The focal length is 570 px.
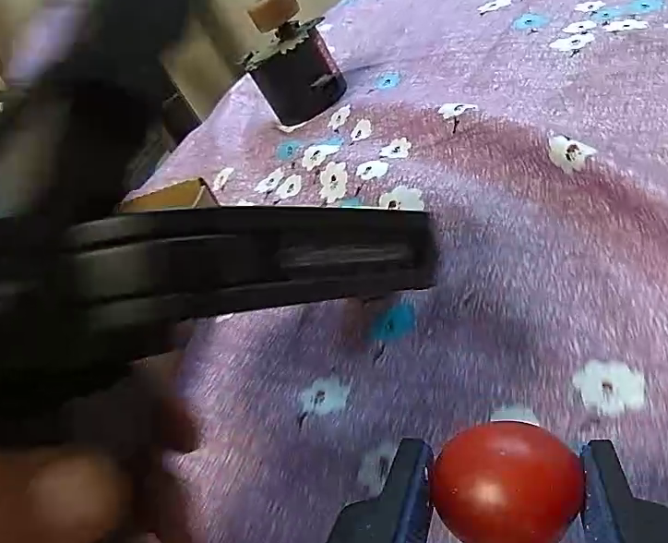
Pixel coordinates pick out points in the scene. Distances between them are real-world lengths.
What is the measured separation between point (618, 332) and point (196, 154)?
366mm

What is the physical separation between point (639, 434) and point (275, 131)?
32.9cm

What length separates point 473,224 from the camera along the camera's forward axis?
22.3 cm

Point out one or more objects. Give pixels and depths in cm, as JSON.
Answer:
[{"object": "tomato", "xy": [507, 491], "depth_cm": 9.7}]

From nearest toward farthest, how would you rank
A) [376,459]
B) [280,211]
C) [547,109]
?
[280,211] → [376,459] → [547,109]

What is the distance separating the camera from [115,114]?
0.103 m

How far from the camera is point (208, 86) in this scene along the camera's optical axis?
1.932 meters

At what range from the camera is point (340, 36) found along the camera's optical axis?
493mm

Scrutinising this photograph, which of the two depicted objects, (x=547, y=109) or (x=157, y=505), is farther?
(x=547, y=109)

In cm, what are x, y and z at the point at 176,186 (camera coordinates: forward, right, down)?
(32.0, -9.3, -4.9)

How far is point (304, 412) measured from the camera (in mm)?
206

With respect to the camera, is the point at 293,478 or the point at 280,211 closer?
the point at 280,211

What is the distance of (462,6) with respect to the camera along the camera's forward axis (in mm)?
417

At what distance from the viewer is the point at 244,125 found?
1.458 feet

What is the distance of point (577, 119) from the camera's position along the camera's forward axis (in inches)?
9.42

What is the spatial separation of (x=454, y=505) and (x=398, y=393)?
0.088 meters

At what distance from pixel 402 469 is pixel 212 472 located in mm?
134

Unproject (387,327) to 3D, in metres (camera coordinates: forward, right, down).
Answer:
(0.214, 0.020, 0.021)
